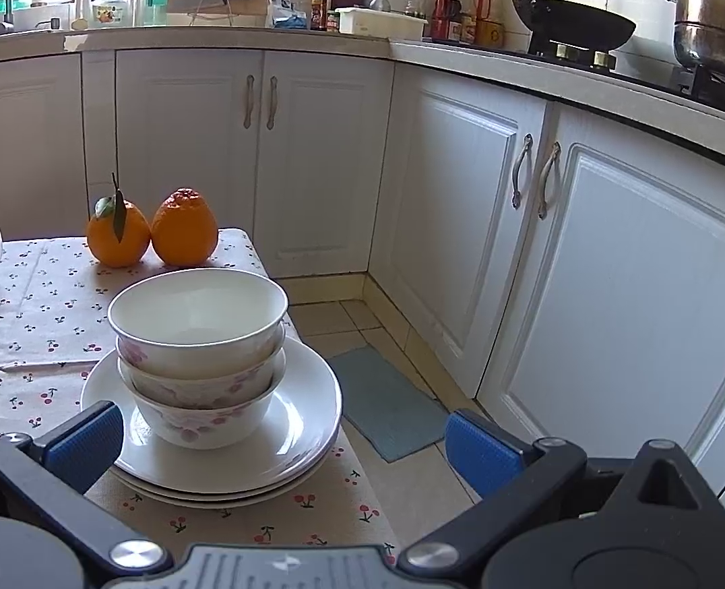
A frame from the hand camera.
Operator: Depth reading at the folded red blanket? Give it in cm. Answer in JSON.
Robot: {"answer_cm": null}
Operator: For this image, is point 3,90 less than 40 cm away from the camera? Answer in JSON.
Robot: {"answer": false}
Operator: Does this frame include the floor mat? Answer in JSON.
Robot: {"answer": true}
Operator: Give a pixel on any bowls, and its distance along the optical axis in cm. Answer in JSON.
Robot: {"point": [199, 350], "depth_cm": 25.2}
